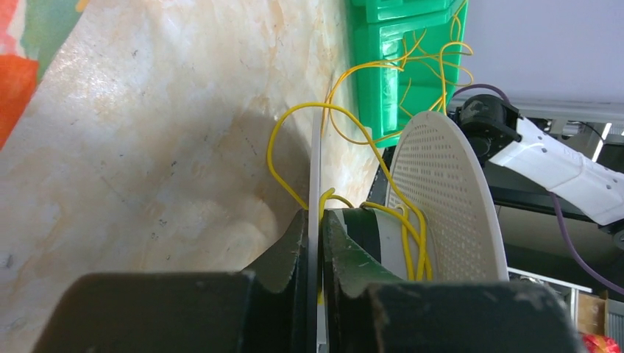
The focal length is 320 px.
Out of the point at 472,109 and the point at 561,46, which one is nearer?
the point at 472,109

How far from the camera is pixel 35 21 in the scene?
0.081 metres

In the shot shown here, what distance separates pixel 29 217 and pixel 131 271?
0.157 feet

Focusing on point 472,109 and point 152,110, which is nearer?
point 152,110

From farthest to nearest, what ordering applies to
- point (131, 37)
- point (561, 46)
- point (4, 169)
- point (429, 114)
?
1. point (561, 46)
2. point (429, 114)
3. point (131, 37)
4. point (4, 169)

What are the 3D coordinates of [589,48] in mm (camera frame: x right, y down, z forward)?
(537, -252, 619)

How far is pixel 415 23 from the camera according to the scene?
0.859 feet

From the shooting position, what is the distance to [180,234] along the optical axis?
0.528 ft

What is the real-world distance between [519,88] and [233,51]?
803 mm

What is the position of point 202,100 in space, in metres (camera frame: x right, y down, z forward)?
(-0.057, -0.038, 0.158)

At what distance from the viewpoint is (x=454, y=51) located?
0.387 meters

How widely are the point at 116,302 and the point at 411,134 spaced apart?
6.81 inches

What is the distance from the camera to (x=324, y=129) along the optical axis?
11.04 inches

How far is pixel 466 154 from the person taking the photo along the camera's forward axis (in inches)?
5.02

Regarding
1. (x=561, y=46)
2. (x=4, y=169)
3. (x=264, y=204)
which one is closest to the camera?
(x=4, y=169)

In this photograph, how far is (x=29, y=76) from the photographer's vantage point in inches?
3.21

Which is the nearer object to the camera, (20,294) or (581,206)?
(20,294)

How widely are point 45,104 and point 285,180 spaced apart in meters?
0.155

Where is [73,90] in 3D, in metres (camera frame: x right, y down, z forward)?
(-0.084, -0.030, 0.109)

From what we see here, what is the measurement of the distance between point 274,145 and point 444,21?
182 millimetres

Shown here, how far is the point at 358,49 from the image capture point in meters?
0.300

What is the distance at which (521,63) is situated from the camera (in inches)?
27.40

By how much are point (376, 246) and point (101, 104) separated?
13.8cm
